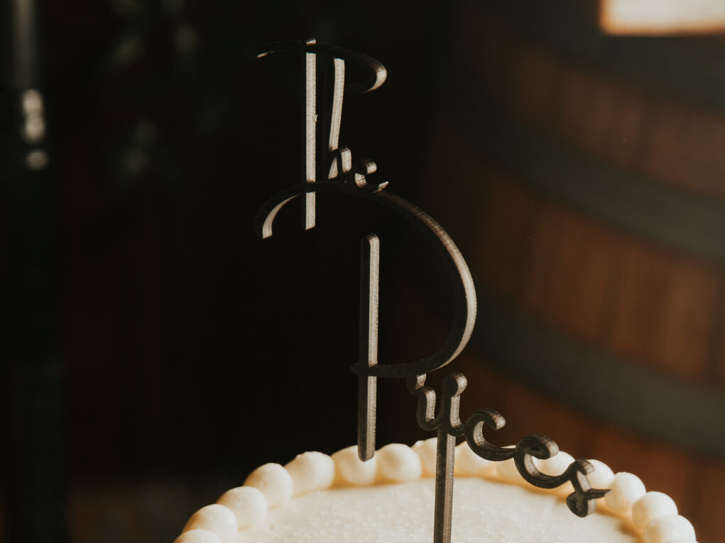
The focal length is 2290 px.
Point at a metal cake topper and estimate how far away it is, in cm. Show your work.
Pixel: (370, 370)
Edges: (287, 42), (574, 513)
Apparent size = sqrt((574 - 287)^2 + (513 - 42)^2) = 552 px
True size ≈ 14.3 cm
Distance from the camera = focal length * true size / apparent size = 2290 * 14.3 / 552 = 59.3 cm
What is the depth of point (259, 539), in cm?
62.9
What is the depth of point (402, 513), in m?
0.648
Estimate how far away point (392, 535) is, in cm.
63.3
